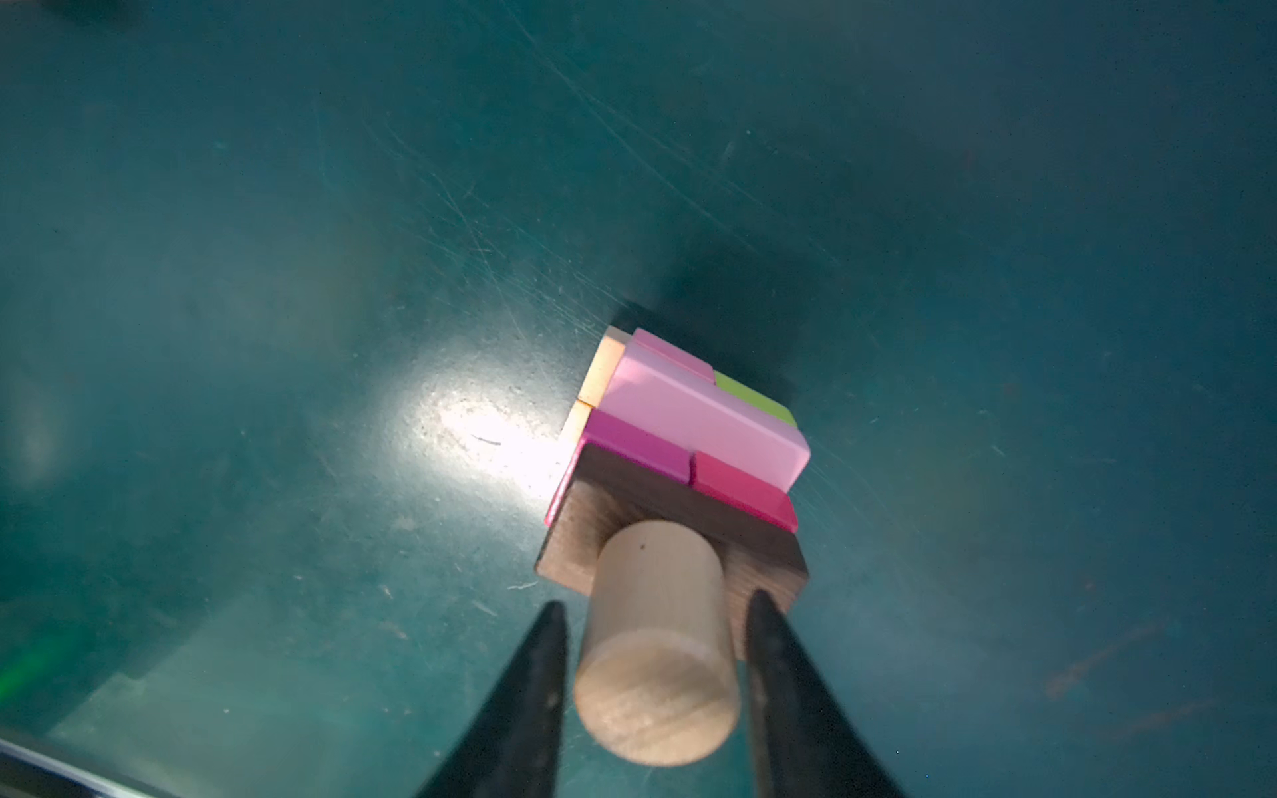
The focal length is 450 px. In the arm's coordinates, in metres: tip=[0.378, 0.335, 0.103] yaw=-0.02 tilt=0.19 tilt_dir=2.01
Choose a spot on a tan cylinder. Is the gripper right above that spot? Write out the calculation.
Tan cylinder: pixel (658, 693)
Spot straight below the gripper: (636, 623)
Gap right in the image ≈ 0.006 m
Gap up in the image ≈ 0.001 m
Image right, in the arm's axes = (cos(yaw), sin(yaw)) = (cos(-0.02), sin(-0.02)) = (1.000, -0.020)
Image up, in the arm's axes = (-sin(yaw), cos(yaw)) = (0.020, 1.000)
Move = gap right * image right + gap up * image up = 0.006 * (1.000, -0.020) + 0.001 * (0.020, 1.000) = (0.006, 0.001) m
New position = tip + move = (0.378, 0.335) + (0.006, 0.001) = (0.384, 0.336) m
Length of the move = sqrt(0.006^2 + 0.001^2) = 0.006 m
Lined up (within 0.02 m)? 0.006 < 0.02, so yes
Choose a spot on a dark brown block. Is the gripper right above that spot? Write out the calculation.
Dark brown block: pixel (618, 494)
Spot straight below the gripper: (636, 623)
Gap right in the image ≈ -0.004 m
Gap up in the image ≈ 0.020 m
Image right, in the arm's axes = (cos(yaw), sin(yaw)) = (cos(-0.02), sin(-0.02)) = (1.000, -0.020)
Image up, in the arm's axes = (-sin(yaw), cos(yaw)) = (0.020, 1.000)
Move = gap right * image right + gap up * image up = -0.004 * (1.000, -0.020) + 0.020 * (0.020, 1.000) = (-0.004, 0.020) m
New position = tip + move = (0.378, 0.335) + (-0.004, 0.020) = (0.374, 0.355) m
Length of the move = sqrt((-0.004)^2 + 0.020^2) = 0.02040 m
Lined up (within 0.02 m)? 0.02040 >= 0.02, so no
